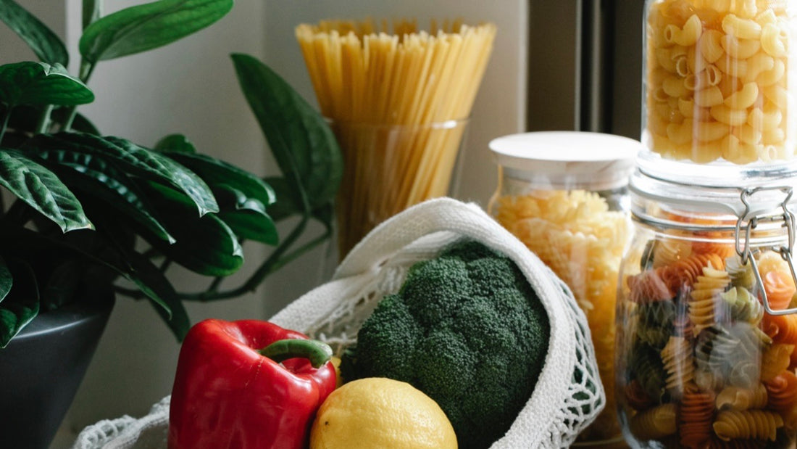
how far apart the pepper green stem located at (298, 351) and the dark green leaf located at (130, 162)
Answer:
13.7 cm
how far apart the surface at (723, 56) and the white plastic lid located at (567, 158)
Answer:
12.9 cm
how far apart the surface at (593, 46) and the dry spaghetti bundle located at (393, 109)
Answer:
15.3 cm
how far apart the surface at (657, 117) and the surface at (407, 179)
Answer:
23.0 cm
